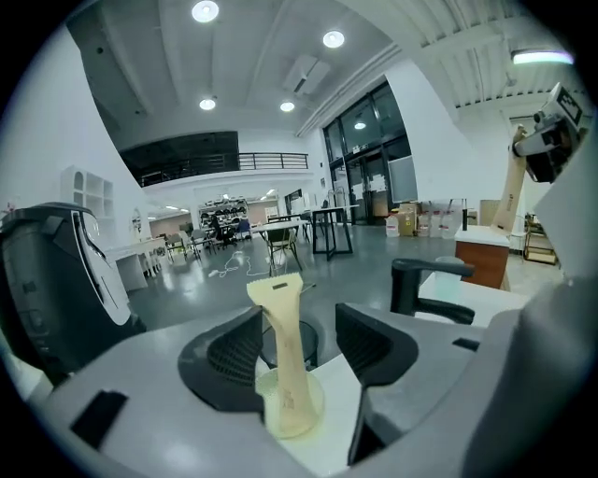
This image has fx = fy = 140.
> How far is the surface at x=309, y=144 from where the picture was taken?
About 6102 mm.
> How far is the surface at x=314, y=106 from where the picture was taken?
About 4548 mm.
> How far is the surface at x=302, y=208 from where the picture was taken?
About 7494 mm.
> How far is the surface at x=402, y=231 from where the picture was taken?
About 2780 mm.
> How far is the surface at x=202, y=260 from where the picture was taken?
About 2986 mm.
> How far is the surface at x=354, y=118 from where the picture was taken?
About 4098 mm.
